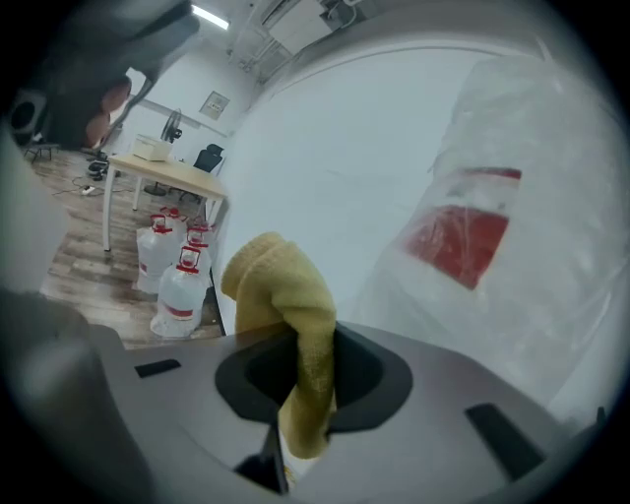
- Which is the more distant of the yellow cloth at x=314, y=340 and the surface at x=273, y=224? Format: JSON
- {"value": "surface at x=273, y=224"}
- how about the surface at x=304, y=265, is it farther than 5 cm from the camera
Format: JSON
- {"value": true}
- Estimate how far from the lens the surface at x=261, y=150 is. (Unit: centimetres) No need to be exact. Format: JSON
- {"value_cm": 99}
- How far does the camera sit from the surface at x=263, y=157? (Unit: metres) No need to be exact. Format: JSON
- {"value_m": 0.92}
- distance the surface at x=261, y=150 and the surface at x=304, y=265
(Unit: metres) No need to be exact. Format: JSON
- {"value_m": 1.25}
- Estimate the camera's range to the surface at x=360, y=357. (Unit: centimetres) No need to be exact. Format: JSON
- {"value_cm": 7}
